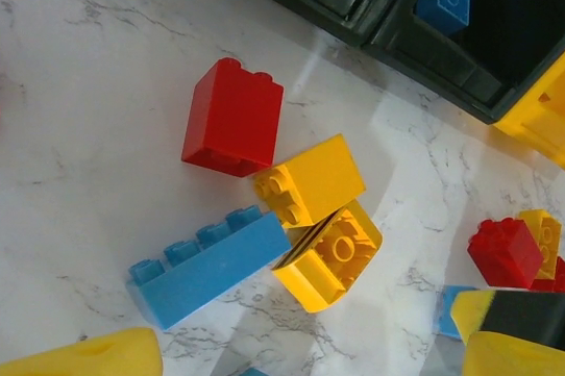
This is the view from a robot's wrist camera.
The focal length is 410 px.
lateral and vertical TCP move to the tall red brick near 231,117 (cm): 3.5 to the left and 2.8 up
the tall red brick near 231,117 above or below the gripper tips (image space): above
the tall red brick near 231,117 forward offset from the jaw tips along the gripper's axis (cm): 10.1
